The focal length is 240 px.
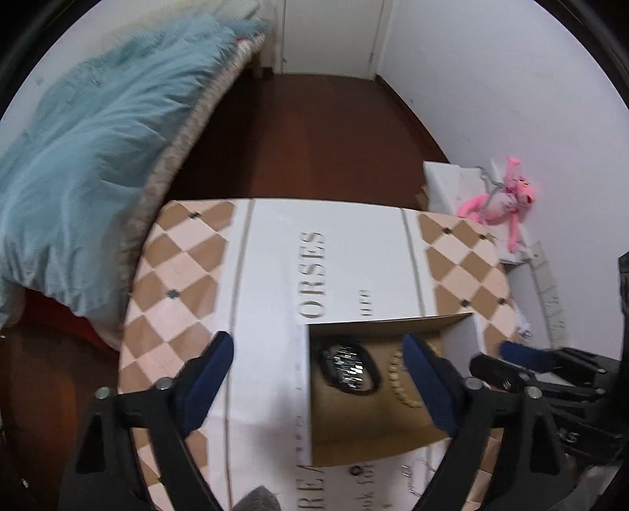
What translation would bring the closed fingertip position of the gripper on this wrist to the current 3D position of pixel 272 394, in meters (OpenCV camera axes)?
(-0.046, 0.098, 0.092)

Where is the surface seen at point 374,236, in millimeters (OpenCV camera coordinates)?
(80, -42, 324)

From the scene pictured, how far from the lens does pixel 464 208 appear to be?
704 millimetres

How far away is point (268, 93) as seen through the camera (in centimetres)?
139.6

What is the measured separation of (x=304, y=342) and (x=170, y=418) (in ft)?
0.440

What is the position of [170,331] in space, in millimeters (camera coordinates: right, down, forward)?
(-171, 75, 238)

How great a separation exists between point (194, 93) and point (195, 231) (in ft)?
1.378

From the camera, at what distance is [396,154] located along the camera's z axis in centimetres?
115.2

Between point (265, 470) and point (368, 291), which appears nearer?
point (265, 470)

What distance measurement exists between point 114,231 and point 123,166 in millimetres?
104

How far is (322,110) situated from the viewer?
131.0 centimetres

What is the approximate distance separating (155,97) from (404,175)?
1090 millimetres

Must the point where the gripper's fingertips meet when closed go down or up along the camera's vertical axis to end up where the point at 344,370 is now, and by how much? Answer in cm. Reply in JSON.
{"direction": "down", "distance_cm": 7.2}

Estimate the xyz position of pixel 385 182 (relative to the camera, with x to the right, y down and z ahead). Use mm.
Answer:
(322, -394, 1038)

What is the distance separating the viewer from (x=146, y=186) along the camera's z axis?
1.105 ft

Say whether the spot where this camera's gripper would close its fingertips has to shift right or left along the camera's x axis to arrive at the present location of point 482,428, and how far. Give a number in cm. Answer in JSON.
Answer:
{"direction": "right", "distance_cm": 5.2}

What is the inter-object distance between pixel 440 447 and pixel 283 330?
0.243 metres

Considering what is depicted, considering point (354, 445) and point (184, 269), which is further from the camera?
point (184, 269)

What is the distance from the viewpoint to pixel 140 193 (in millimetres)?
313

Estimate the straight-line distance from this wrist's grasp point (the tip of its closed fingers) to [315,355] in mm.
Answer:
124

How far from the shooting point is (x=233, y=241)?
0.983ft

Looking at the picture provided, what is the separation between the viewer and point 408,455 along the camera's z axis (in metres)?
0.197

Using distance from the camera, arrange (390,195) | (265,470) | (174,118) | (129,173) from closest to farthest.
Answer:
(265,470)
(129,173)
(174,118)
(390,195)

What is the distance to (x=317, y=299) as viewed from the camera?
0.906 feet

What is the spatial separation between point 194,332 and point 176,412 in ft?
0.673

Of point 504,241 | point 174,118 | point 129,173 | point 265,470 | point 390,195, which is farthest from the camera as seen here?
point 390,195

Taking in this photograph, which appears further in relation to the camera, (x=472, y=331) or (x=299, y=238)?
(x=299, y=238)
